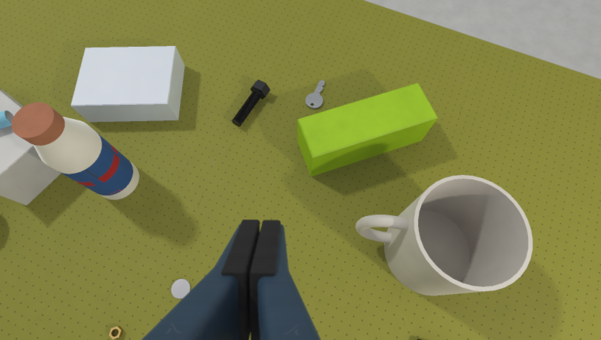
Input: Along the line the hand is pointing, how far ahead of the fingertips does the nut lie?
Output: roughly 17.2 centimetres
Input: Which way must you shift to be aligned with the bolt: left or right?
Output: left
Input: Give me the side offset to the mug, measured from the fingertips.
Output: right 17.2 centimetres
Input: If the gripper moves 50 centimetres in the direction it points, is it still short of the key, or not? Reply YES or NO.
Output: NO
Input: my fingertips and the surface at column 59, row 218: how far apart?
Output: roughly 34.2 centimetres
Input: how should the end effector move to reach the bottle, relative to itself
Output: left 16.6 centimetres, up 0.2 centimetres, forward 17.4 centimetres
Input: How far should you strafe to line up with the block seen at column 364, row 128?
Output: right 7.9 centimetres
